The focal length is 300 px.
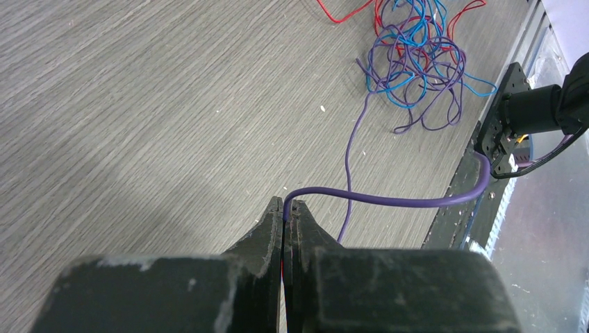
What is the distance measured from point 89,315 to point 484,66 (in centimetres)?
53.2

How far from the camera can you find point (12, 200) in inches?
6.06

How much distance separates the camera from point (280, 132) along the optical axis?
243 mm

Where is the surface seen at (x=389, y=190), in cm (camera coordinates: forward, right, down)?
(30.8, 9.7, 2.4)

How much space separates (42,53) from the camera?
164mm

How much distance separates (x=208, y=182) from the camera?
0.685ft

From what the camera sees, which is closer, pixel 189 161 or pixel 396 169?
pixel 189 161

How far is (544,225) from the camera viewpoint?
19.83 inches

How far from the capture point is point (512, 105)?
0.424 meters

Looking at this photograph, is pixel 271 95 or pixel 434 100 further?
pixel 434 100

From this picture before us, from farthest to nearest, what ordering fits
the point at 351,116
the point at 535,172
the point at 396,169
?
the point at 535,172 → the point at 396,169 → the point at 351,116

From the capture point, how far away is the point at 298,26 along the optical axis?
0.854 feet

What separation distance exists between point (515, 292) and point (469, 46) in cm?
36.0

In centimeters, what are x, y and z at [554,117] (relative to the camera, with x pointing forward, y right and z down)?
(38.8, 34.0, -6.5)

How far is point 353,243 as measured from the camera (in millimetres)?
276

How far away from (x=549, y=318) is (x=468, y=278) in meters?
0.648

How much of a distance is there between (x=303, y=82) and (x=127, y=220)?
171 mm
